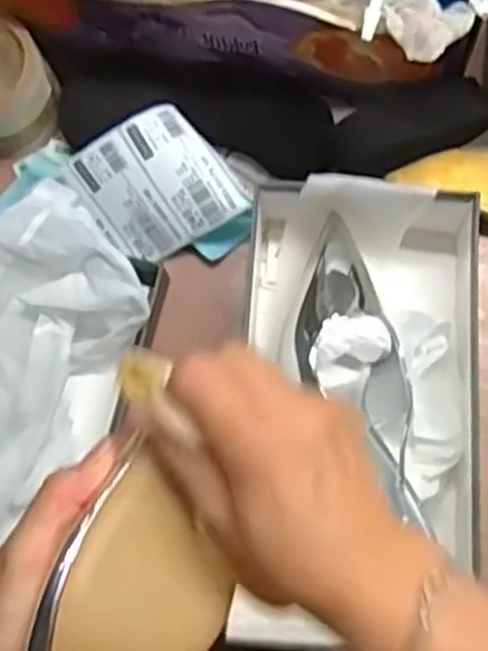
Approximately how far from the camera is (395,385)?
0.585 meters

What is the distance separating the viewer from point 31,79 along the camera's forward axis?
61.8 cm

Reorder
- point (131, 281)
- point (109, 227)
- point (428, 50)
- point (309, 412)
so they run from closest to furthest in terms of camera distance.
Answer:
point (309, 412) → point (428, 50) → point (131, 281) → point (109, 227)

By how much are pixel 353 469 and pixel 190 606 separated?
0.088 metres

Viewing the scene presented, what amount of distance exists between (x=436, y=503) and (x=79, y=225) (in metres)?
0.315

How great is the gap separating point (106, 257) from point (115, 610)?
0.282 m

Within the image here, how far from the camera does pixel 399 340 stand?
58.2 cm

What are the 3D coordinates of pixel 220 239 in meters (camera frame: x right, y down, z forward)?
(-0.018, -0.066, 0.634)

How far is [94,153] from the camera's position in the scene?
0.624 m

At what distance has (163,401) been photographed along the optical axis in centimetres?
34.8

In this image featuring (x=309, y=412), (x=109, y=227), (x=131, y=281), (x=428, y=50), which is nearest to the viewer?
(x=309, y=412)

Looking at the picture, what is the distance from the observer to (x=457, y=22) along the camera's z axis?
0.513m

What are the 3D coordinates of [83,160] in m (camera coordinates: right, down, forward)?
(-0.121, -0.125, 0.626)

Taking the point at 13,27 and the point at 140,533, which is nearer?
the point at 140,533

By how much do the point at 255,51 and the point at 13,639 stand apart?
0.426 meters

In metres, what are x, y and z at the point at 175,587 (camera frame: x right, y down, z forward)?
(-0.027, 0.106, 0.355)

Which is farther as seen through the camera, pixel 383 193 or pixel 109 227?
pixel 109 227

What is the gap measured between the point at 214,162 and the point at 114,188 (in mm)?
79

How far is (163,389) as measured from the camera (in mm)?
349

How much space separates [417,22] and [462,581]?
34.6 centimetres

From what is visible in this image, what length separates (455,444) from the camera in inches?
22.55

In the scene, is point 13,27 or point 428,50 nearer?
point 428,50

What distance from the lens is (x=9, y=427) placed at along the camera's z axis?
619 mm
